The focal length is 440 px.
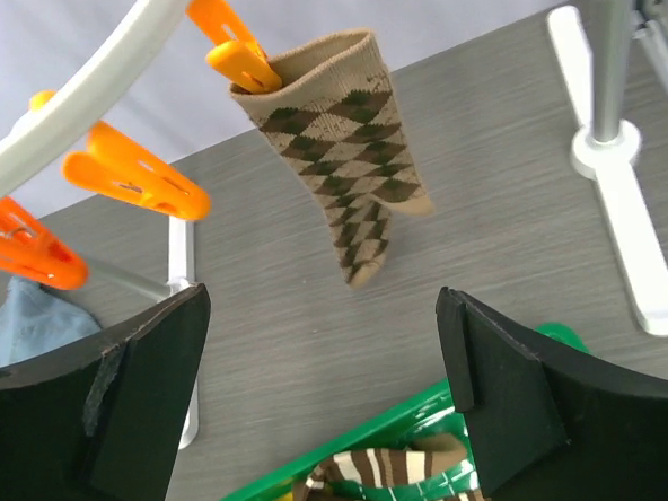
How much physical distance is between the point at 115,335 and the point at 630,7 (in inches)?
13.46

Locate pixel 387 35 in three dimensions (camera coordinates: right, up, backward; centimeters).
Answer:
(6.7, 27.0, -54.8)

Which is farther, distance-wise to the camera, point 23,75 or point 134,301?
point 134,301

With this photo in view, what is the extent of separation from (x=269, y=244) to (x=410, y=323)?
0.720 feet

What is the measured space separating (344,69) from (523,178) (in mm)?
342

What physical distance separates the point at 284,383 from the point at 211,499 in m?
0.153

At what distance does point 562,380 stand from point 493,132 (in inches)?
19.13

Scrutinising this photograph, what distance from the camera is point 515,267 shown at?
44.8cm

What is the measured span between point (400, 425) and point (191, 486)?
0.914 ft

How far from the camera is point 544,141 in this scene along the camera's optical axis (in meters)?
0.481

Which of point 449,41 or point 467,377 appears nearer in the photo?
point 467,377

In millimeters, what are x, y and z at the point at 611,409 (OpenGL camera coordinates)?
(38, -22, -61)

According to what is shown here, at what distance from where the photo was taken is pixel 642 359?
0.380 metres

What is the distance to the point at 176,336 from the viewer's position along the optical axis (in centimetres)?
11.9

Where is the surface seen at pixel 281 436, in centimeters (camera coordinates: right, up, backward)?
(-5.8, -20.5, -49.0)

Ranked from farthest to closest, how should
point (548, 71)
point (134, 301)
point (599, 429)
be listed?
point (134, 301) > point (548, 71) > point (599, 429)

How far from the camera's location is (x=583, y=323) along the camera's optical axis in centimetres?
40.8

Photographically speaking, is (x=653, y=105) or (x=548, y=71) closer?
(x=653, y=105)

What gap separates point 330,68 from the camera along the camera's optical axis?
19.7 centimetres

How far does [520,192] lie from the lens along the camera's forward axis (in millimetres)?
472

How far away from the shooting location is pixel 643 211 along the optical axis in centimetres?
39.9

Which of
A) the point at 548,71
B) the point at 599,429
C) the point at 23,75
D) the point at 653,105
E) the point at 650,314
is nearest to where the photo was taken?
the point at 599,429

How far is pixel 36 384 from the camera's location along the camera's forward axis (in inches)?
2.54
